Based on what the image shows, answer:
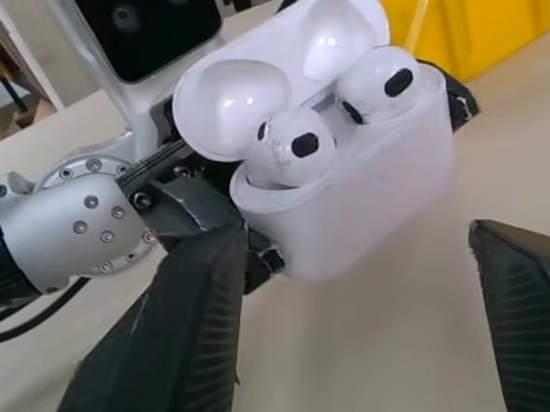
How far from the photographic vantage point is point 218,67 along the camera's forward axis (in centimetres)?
12.3

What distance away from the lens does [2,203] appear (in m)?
0.242

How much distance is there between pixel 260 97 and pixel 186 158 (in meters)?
0.050

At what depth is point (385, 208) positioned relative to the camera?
0.125 m

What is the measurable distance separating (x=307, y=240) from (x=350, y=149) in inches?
0.90

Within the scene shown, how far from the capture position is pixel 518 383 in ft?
0.258

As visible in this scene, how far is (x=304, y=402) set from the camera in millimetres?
233

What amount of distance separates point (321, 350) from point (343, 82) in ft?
0.526

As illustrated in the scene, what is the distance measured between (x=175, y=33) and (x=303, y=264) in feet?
0.315

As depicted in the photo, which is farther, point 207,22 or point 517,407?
point 207,22

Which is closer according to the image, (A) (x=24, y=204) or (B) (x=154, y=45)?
(B) (x=154, y=45)

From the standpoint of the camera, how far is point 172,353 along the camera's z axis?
0.210 feet

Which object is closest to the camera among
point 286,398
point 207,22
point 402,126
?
point 402,126

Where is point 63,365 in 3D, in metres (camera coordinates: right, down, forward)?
(-0.117, 0.089, 0.319)

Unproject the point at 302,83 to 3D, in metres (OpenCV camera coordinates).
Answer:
(0.006, -0.028, 0.125)

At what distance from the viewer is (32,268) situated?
0.795 feet

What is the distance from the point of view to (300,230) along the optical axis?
123mm

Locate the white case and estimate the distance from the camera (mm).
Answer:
(338,157), 119 mm
